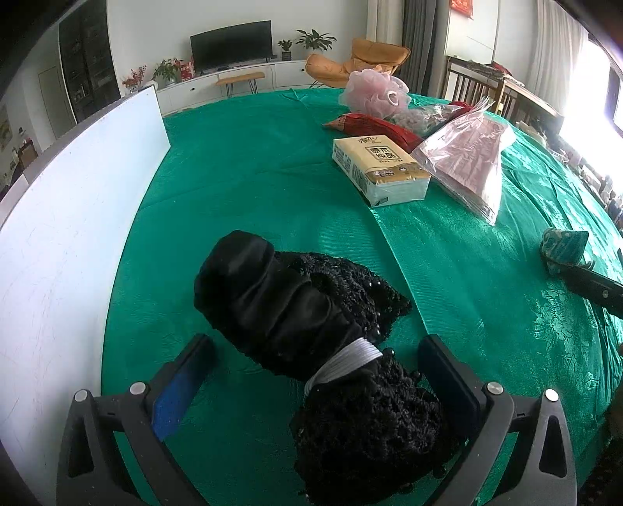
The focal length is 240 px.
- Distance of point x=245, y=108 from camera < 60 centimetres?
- Yep
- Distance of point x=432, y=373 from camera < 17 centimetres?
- Yep
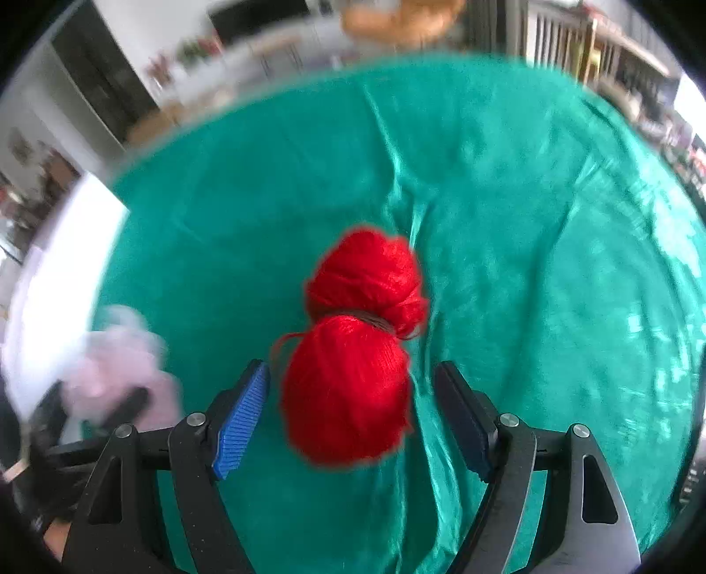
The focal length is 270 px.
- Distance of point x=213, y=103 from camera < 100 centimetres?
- Nope
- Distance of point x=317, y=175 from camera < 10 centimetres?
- Nope
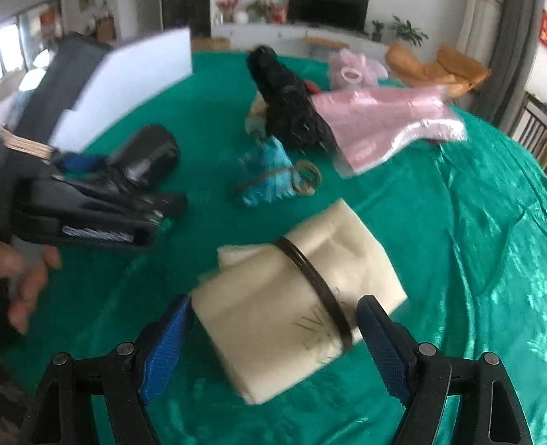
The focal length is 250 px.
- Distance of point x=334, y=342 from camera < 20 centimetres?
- Yep
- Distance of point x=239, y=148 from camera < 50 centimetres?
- Yep
